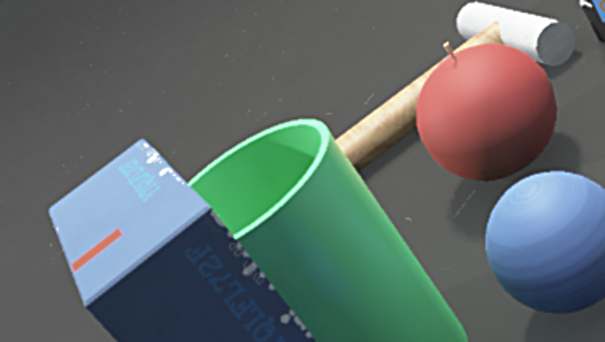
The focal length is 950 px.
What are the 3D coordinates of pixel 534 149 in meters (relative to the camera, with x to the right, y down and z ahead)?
(0.116, -0.011, 0.465)

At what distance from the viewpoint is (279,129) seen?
39.9 cm

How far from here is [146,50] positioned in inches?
50.01

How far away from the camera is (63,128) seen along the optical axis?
117.2cm

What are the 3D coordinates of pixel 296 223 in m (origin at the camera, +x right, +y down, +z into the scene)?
(-0.002, 0.019, 0.339)

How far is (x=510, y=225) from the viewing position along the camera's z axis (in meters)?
0.357

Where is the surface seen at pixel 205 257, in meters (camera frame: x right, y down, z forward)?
(-0.023, 0.021, 0.231)

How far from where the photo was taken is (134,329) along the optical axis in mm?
229

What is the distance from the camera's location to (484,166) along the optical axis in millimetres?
466

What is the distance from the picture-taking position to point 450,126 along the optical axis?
1.511ft

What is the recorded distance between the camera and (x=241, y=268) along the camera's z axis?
23.5 cm

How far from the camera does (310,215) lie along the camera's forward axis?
0.341 metres
